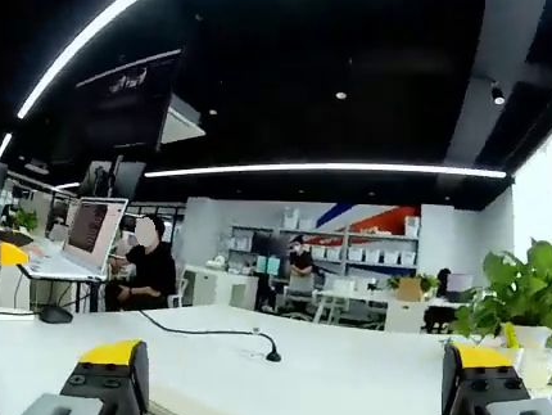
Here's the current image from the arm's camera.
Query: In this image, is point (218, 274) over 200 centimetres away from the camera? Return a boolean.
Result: True
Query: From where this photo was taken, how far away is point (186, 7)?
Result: About 182 centimetres.
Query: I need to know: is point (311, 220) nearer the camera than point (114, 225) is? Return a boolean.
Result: False
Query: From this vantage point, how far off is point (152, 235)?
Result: About 218 centimetres.
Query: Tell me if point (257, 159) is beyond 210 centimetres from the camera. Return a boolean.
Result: True
